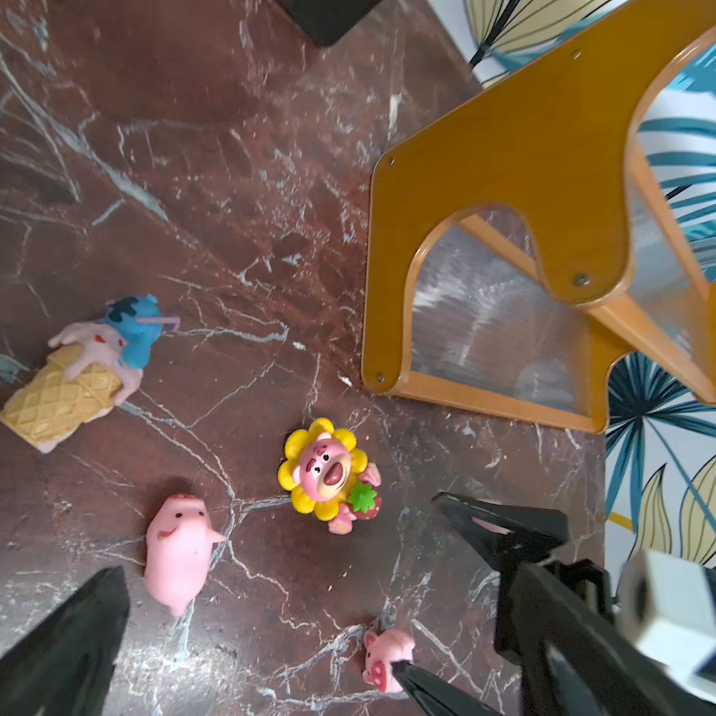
The sunflower bear is approximately 2.2 inches in width.
The sunflower bear has a depth from the camera of 9.8 inches.
From the lens, the pink toy at x=182, y=535 is about 7.6 inches away.
A grasp on the pink toy at x=182, y=535 requires a jaw opening of about 1.3 inches.
The 3D distance between the pink toy at x=182, y=535 and the sunflower bear at x=329, y=475 comes to 3.6 inches.
